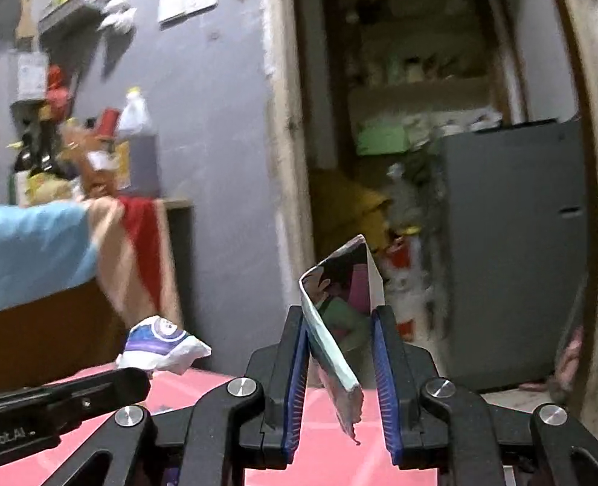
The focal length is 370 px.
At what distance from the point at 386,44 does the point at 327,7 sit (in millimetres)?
419

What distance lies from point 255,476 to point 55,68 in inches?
45.92

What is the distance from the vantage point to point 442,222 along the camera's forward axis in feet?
3.697

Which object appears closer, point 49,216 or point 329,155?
point 49,216

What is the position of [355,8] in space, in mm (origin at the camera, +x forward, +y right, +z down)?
(1838, 304, -1360)

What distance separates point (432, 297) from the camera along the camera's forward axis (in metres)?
1.593

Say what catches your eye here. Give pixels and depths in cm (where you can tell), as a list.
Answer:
- cloth-draped counter (12,258)
- folded picture wrapper (340,307): 11.6 cm

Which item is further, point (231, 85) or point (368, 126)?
point (368, 126)

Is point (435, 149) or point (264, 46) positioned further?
point (435, 149)

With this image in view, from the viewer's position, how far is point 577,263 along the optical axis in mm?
914

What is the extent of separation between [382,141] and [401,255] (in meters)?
0.594

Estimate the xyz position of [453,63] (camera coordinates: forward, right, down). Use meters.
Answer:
(1.727, 0.827, -0.973)

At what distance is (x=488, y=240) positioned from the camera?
98.6 centimetres

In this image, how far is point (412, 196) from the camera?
64.34 inches

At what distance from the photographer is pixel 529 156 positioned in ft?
3.023

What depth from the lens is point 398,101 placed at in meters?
1.855

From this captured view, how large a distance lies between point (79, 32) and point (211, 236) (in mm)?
831

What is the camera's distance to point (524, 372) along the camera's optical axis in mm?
1014
